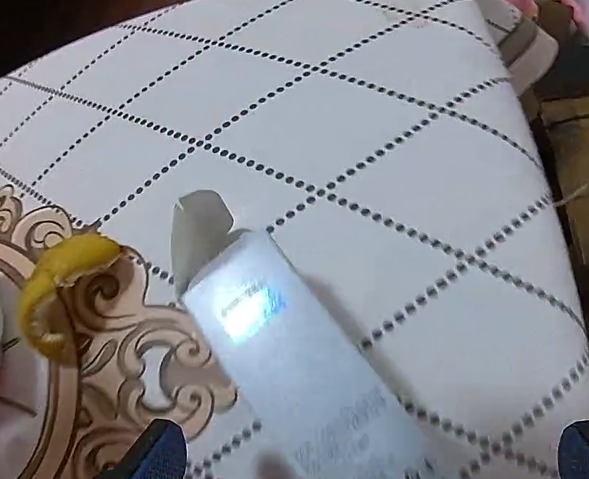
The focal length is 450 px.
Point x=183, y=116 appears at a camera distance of 0.202 metres.
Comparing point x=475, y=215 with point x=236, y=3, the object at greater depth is point x=236, y=3.
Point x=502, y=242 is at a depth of 0.151 metres.
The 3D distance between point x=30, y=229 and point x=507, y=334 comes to 0.219 metres.
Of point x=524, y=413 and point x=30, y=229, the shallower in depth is point x=524, y=413.
